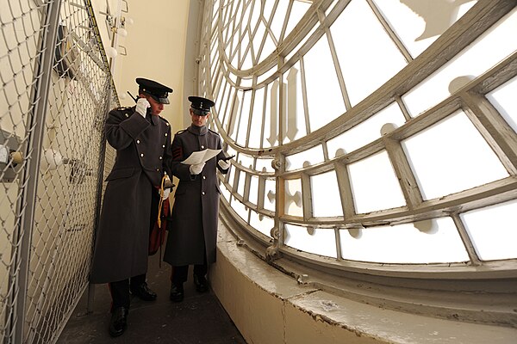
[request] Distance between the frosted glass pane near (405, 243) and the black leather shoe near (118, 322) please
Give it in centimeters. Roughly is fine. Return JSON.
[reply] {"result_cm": 192}
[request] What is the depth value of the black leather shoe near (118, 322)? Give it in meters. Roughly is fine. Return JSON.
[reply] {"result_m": 2.03}
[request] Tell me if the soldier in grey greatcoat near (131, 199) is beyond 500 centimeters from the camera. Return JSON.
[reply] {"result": false}
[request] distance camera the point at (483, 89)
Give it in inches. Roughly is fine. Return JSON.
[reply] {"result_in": 42}
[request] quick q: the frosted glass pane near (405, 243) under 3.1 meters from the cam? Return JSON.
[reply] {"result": true}
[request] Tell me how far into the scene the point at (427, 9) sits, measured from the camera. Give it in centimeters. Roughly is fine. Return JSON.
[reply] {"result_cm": 123}
